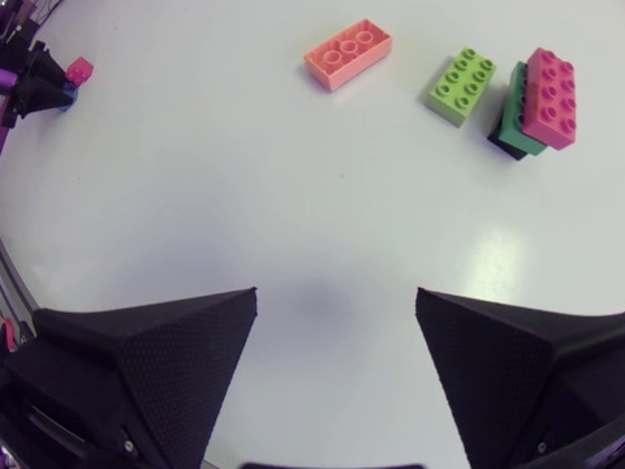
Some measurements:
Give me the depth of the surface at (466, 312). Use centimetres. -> That's 7.8 centimetres.
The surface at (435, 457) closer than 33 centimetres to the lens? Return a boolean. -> true
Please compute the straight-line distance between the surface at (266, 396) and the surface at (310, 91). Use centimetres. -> Roughly 23.1 centimetres.
